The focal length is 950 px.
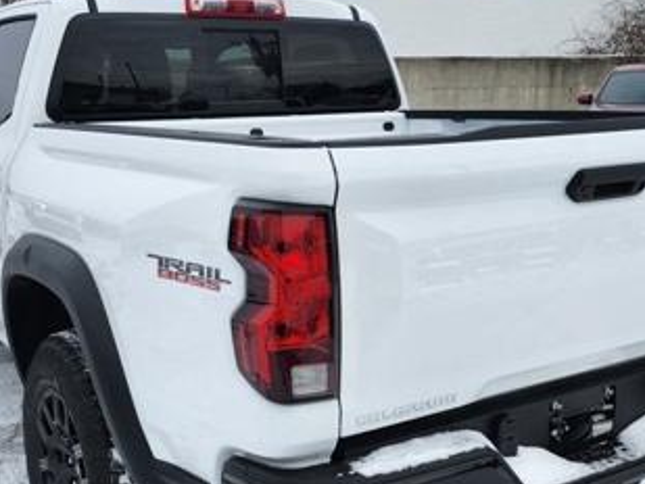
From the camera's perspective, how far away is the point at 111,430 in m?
2.57

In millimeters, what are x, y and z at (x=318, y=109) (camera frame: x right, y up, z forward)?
(-19, 598, 4310)

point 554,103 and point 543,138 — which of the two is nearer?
point 543,138

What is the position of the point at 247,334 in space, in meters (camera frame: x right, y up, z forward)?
(-0.16, -0.20, 2.08)

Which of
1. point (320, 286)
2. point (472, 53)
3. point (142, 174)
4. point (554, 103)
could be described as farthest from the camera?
point (472, 53)

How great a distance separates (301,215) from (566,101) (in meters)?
19.0

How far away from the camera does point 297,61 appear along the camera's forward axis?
4215 mm

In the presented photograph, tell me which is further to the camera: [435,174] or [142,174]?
[142,174]

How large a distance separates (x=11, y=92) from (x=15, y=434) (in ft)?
5.67

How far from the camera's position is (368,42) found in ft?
14.9

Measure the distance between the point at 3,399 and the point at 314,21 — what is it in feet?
8.57

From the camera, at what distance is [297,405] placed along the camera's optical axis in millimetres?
2069

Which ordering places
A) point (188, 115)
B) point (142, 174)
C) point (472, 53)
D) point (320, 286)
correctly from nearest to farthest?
point (320, 286)
point (142, 174)
point (188, 115)
point (472, 53)

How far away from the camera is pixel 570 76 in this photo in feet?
65.0

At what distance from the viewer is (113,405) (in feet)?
8.38

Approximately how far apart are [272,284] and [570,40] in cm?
2796

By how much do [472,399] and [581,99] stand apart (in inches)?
489

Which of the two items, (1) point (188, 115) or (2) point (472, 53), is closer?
(1) point (188, 115)

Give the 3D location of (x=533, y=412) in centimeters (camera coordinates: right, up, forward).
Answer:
(55, -44, 245)

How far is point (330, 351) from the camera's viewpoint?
6.81 ft

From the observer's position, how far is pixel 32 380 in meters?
3.12

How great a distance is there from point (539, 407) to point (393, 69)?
8.24ft

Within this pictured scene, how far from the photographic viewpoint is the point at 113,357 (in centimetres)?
257
